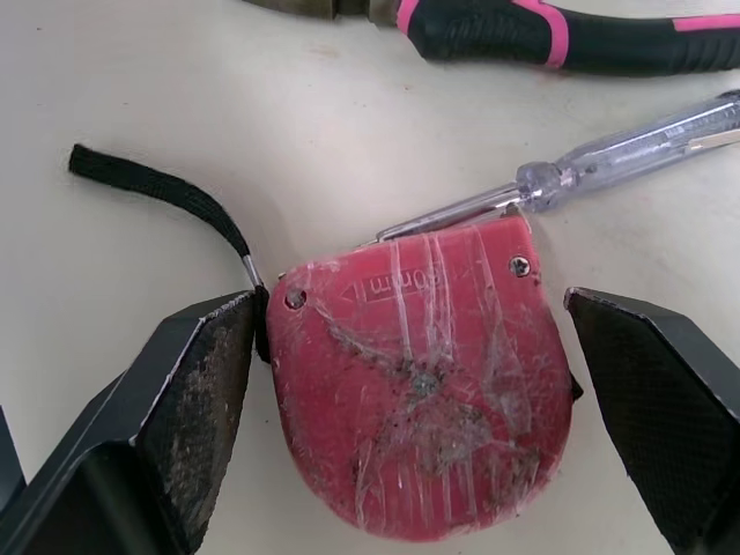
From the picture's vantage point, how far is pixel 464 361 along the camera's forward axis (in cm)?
8.5

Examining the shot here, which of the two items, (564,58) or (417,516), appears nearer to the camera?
(417,516)

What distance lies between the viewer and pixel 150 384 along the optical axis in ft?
0.198

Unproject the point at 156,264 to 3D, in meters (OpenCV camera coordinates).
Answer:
(-0.050, -0.004, 0.106)

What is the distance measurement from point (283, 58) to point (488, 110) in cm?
5.7

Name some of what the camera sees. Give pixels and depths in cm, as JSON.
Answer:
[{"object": "scuffed red tape measure", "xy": [421, 393], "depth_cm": 8.3}]

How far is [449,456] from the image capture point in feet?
0.267

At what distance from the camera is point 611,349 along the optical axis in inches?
3.29

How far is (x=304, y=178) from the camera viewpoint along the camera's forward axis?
115 millimetres

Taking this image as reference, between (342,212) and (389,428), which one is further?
(342,212)

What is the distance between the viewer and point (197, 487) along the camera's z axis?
0.220ft

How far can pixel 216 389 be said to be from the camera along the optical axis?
0.076 meters

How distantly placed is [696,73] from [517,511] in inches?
4.91

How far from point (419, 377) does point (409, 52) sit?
0.294ft

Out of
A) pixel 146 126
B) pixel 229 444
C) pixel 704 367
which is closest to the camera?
pixel 704 367

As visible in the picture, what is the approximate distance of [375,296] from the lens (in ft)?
0.291

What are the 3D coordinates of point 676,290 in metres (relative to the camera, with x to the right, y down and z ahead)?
(0.076, 0.002, 0.111)

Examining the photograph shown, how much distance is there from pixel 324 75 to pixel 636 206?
0.291 ft
